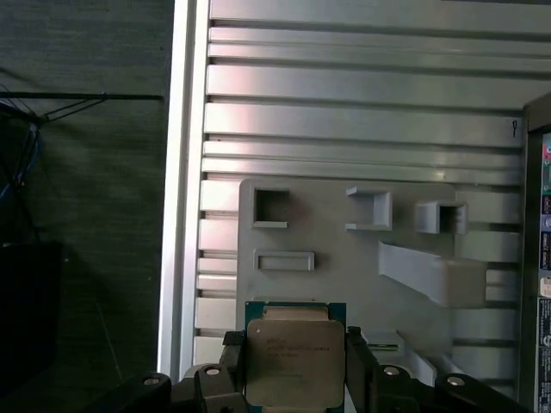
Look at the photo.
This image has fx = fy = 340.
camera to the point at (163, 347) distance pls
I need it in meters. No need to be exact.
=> 0.35 m.
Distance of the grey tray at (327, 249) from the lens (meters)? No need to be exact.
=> 0.34 m.
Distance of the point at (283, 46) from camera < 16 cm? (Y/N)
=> N.
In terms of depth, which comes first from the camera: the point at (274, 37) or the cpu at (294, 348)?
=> The cpu at (294, 348).
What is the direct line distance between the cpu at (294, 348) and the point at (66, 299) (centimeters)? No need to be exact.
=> 131 cm.
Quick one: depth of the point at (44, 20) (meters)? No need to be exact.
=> 1.24 m.
